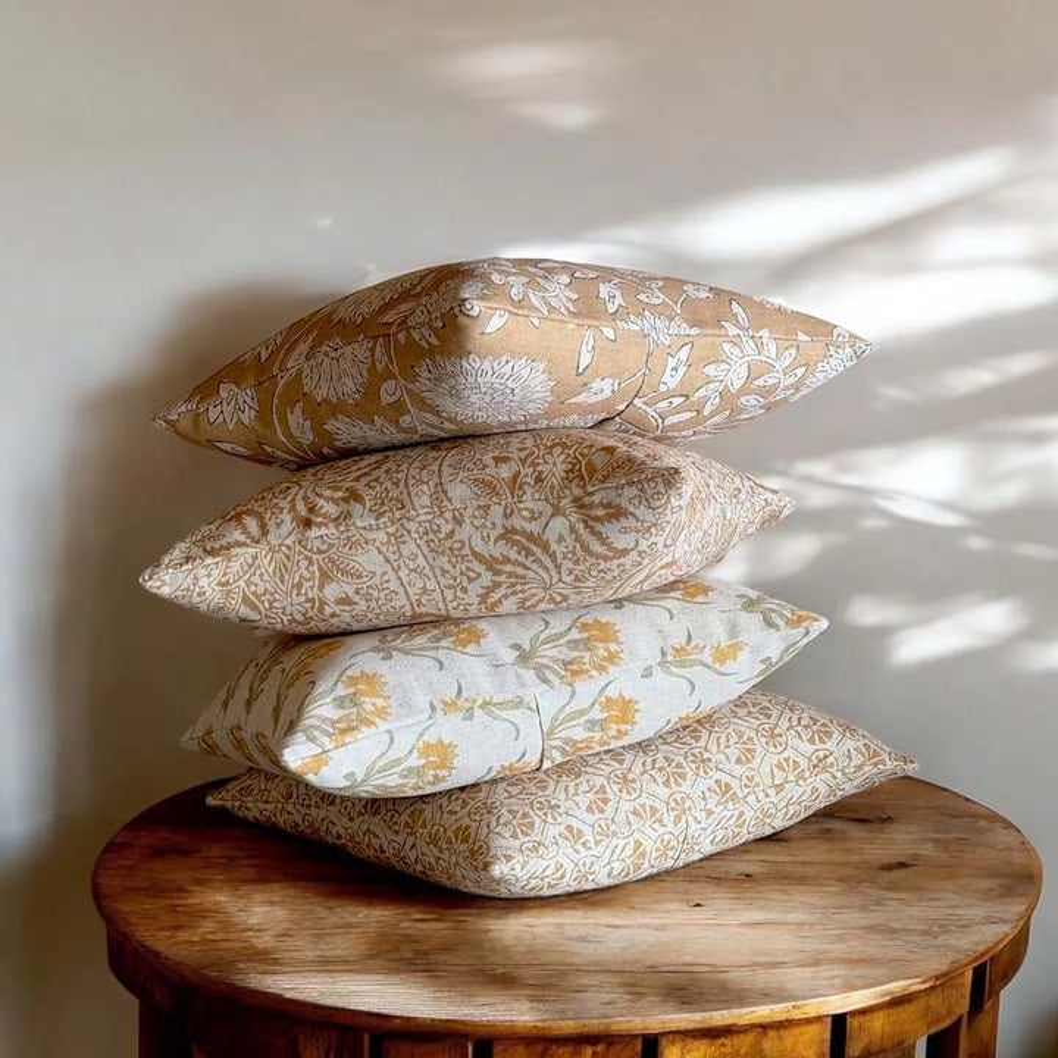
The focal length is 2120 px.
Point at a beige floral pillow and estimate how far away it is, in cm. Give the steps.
Position in the image: (509, 365)
Endpoints: (162, 412), (861, 341)
Span in pixels = sqrt((861 - 162)^2 + (412 - 341)^2) = 703 px
True span: about 56.7 cm
Depth = focal length * true span / span in pixels = 2120 * 56.7 / 703 = 171.0 cm
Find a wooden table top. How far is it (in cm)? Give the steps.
Position in the image: (578, 948)
Endpoints: (115, 933), (1033, 904)
Span in pixels = sqrt((1033 - 115)^2 + (933 - 904)^2) = 918 px
True span: about 69.2 cm
Depth = focal length * true span / span in pixels = 2120 * 69.2 / 918 = 159.8 cm
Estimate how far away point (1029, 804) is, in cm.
202.9
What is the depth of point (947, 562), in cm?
200.7
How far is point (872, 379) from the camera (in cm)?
199.0
